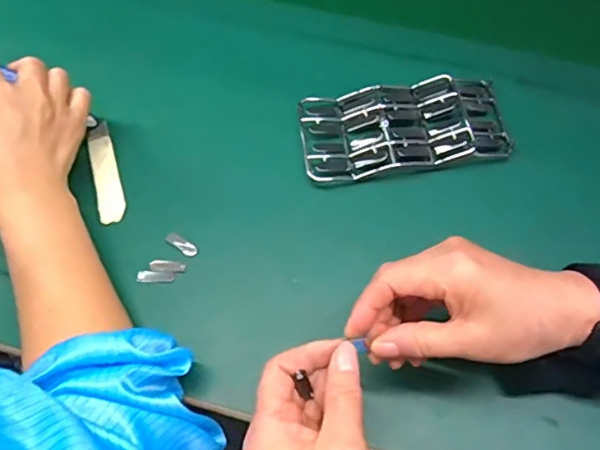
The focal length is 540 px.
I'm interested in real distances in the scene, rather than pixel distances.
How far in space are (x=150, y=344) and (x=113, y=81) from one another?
0.279 metres

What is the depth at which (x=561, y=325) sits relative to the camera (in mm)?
297

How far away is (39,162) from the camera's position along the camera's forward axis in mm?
414

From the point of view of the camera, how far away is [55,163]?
0.427m

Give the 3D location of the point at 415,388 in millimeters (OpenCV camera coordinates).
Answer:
(83, 113, 384)

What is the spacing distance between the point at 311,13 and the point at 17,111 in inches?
11.43

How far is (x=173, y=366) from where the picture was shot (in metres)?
0.380

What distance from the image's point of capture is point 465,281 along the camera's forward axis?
0.295 metres

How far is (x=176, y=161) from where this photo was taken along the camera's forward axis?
484 millimetres

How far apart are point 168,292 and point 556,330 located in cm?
28.5

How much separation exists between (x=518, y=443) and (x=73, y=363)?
28.9cm

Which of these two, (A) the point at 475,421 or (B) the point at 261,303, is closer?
(A) the point at 475,421

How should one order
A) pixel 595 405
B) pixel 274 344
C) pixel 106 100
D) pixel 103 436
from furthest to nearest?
pixel 106 100
pixel 274 344
pixel 595 405
pixel 103 436

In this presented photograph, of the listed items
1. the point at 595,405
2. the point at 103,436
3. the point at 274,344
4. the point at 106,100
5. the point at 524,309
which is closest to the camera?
the point at 524,309

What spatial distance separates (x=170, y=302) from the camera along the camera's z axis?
441 millimetres

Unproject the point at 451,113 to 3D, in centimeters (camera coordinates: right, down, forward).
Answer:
(14.0, -10.3, 47.0)

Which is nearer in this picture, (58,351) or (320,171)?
(58,351)

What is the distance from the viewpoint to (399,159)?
0.453m

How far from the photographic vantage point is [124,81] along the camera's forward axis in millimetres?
531

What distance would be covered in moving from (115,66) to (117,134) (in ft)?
0.277

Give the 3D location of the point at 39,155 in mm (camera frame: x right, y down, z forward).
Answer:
(-185, -53, 415)

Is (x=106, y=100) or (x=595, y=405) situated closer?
(x=595, y=405)

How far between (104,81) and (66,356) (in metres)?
0.292
